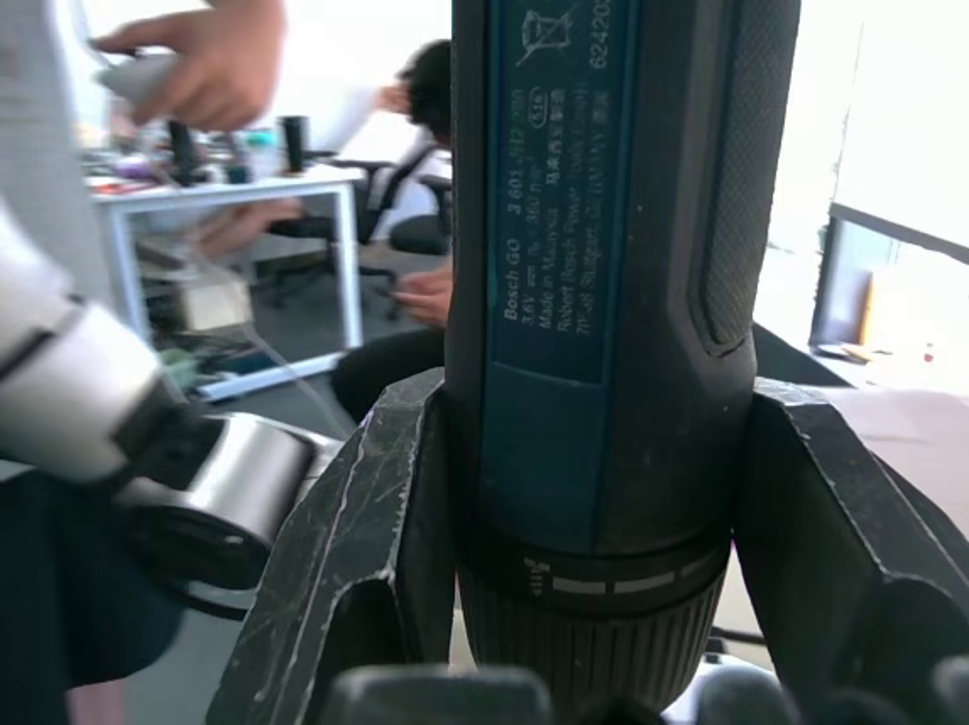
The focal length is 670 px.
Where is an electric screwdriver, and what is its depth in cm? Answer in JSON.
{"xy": [621, 61], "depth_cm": 6.0}
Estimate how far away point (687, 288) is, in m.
0.066
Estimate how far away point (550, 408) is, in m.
0.071
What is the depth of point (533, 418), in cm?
7.3
